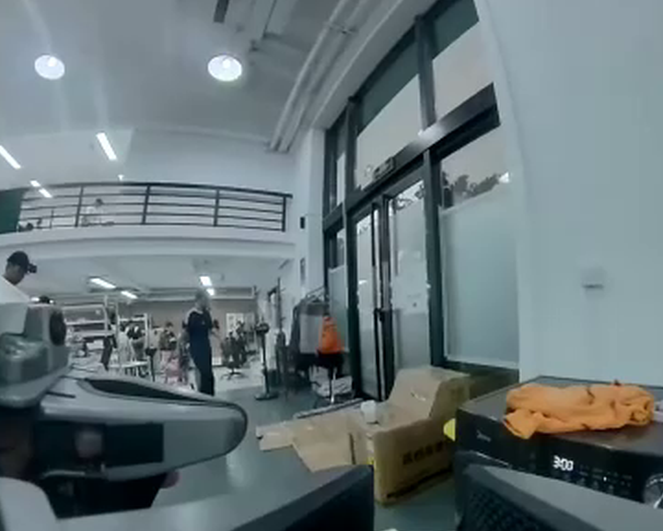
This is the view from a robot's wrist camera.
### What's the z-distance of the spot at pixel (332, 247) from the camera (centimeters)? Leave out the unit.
455.1

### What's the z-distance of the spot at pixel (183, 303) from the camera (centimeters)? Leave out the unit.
511.7

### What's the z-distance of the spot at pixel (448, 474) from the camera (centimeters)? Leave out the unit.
136.3

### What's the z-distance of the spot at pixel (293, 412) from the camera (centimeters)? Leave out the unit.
312.2

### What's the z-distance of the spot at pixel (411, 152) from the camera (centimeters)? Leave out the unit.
263.3

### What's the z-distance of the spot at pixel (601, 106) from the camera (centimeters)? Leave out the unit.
85.6

